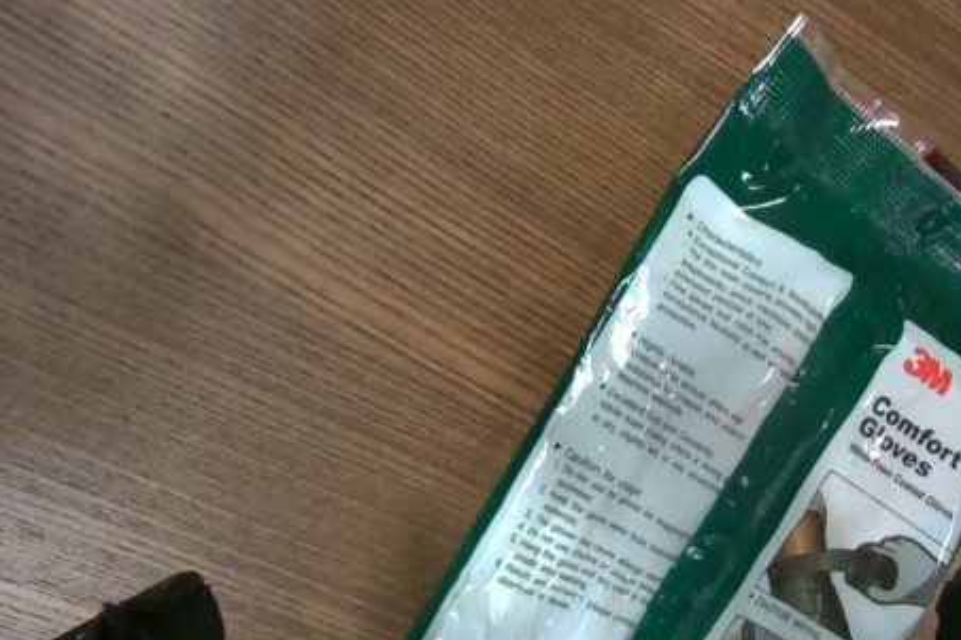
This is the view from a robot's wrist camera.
left/right distance from the fingertips to the packet seen at (783,436)
right 5.5 cm
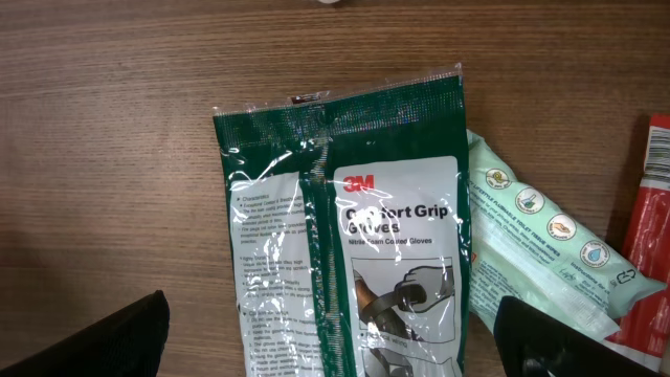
left/right distance from the fingertips to the packet seen at (345,163)
right 0.7 cm
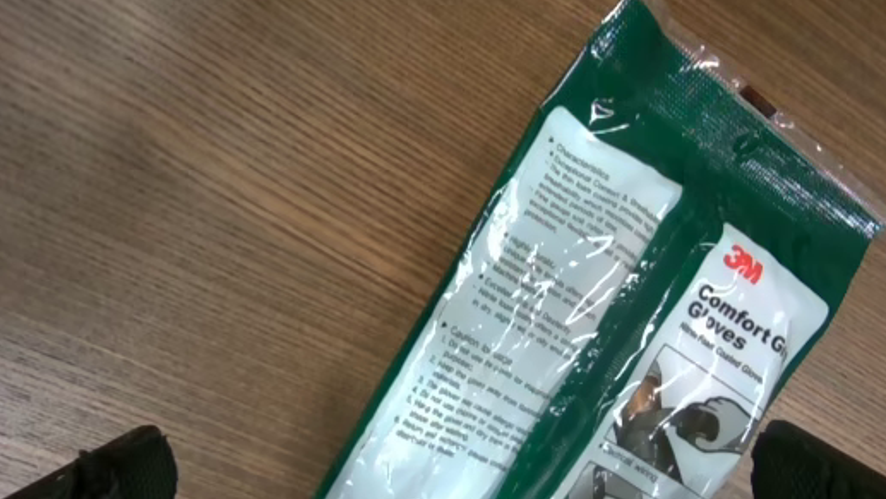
left/right distance from the fingertips to the packet seen at (628,312)
right 5.5 cm
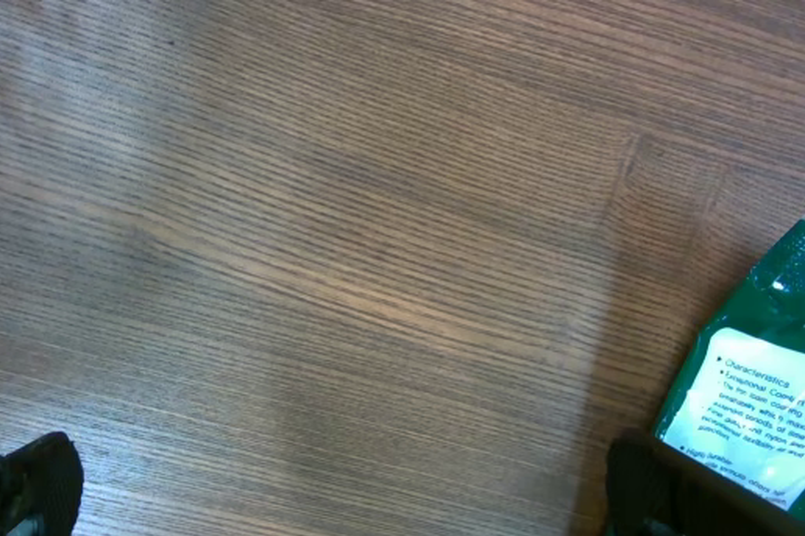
left/right distance from the fingertips to the packet seen at (751,418)
right 15.4 cm
